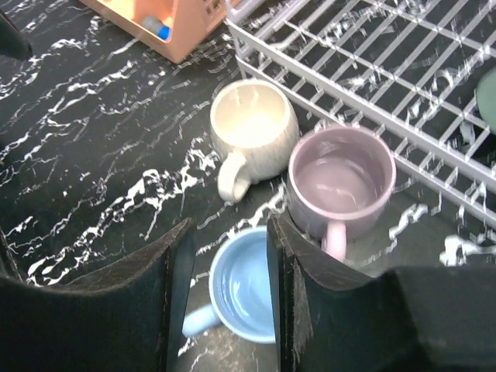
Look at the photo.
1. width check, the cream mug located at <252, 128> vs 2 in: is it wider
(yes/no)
yes
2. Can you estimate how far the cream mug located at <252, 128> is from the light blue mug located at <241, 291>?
The distance is about 17.0 cm.
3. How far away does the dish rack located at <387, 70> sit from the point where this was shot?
Maybe 38.8 cm.
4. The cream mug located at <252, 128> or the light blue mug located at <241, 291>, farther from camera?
My answer is the cream mug.
